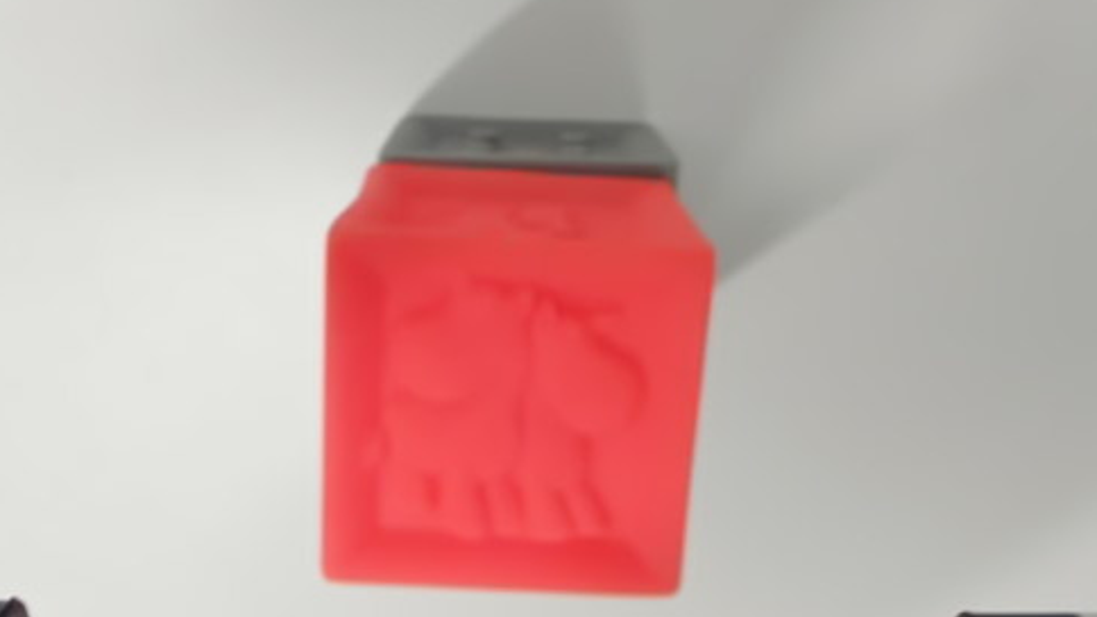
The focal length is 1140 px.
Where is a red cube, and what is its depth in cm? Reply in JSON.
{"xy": [517, 311], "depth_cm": 16.0}
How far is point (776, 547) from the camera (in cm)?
28.7
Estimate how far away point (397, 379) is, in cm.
16.3
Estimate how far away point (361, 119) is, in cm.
25.7
